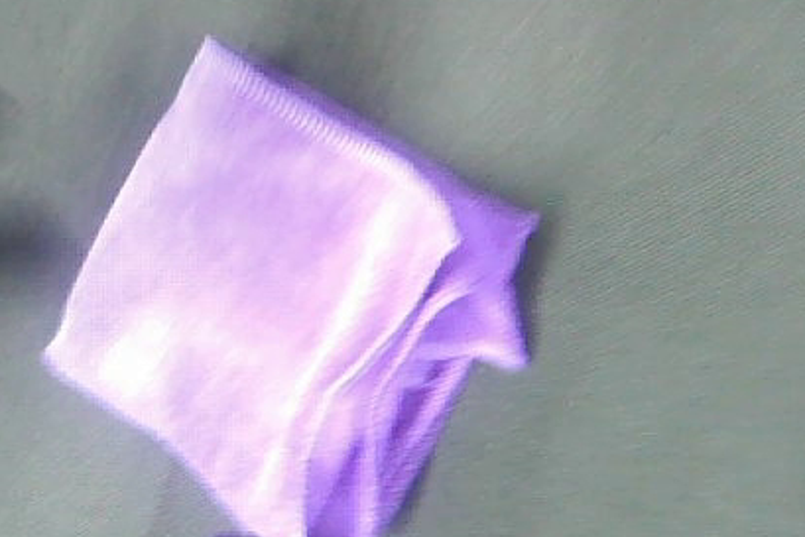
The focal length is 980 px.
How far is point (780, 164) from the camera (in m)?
0.349
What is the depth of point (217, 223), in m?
0.381
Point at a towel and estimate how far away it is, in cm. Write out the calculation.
Pixel: (274, 368)
Edge pixels: (106, 219), (447, 410)
Apparent size = √((447 − 106)² + (410 − 219)²) = 391 px
True size ≈ 15.9 cm
Distance = focal length × true size / apparent size = 980 × 15.9 / 391 = 39.9 cm
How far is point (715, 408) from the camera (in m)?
0.351
